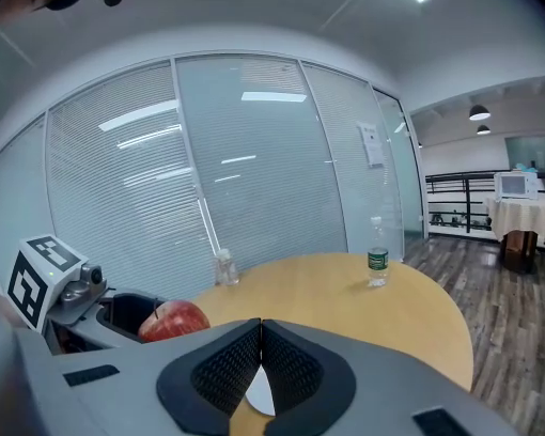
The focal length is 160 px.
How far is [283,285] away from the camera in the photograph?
63.3cm

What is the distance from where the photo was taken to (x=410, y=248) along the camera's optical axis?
6.366 ft

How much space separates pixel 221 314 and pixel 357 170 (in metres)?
1.580

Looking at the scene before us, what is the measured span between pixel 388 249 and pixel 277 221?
59.00 inches

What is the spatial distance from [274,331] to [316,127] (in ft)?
4.855

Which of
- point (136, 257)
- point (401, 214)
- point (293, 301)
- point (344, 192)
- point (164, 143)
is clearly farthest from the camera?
point (401, 214)

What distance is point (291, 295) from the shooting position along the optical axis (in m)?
0.551

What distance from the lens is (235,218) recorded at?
1.008 metres

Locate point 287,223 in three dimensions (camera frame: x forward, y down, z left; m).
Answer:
(1.152, 0.041, -0.111)

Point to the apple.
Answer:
[173, 321]

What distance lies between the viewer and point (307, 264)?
2.587 ft

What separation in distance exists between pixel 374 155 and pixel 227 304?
6.255 feet

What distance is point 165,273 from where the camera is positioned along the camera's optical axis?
2.706 ft

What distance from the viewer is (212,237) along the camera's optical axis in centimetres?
94.8

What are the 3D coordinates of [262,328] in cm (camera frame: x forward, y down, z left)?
(9.1, 7.2, 0.6)

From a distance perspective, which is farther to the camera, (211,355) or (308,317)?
(308,317)

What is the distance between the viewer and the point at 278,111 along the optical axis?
1.127 m

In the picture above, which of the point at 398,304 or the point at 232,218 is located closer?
the point at 398,304

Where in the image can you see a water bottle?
(377, 263)
